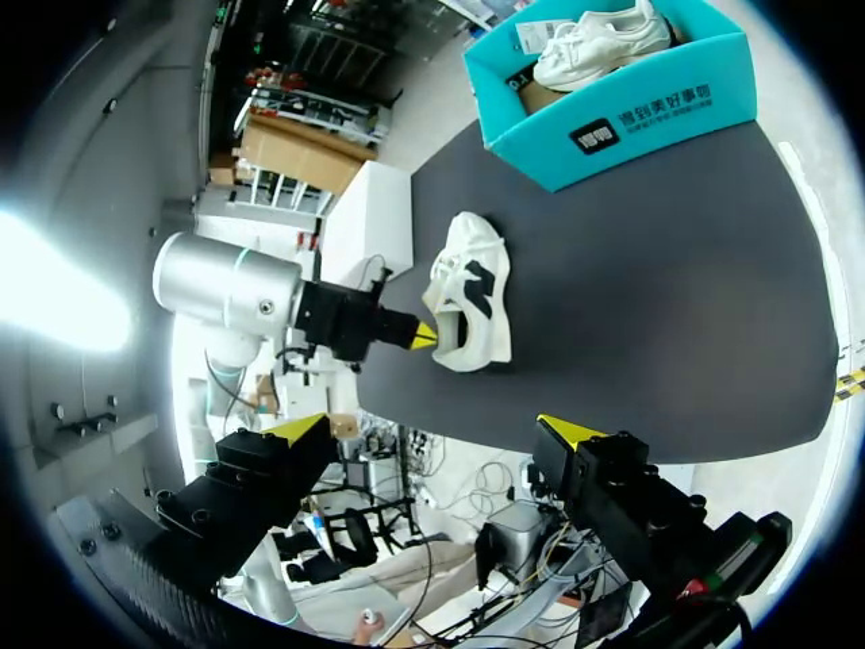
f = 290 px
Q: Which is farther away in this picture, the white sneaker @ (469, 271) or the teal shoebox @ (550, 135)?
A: The white sneaker is further away.
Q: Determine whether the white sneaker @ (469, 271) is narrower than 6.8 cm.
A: Nope.
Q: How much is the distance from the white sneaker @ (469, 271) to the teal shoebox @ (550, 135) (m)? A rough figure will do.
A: I'd say 0.25 m.
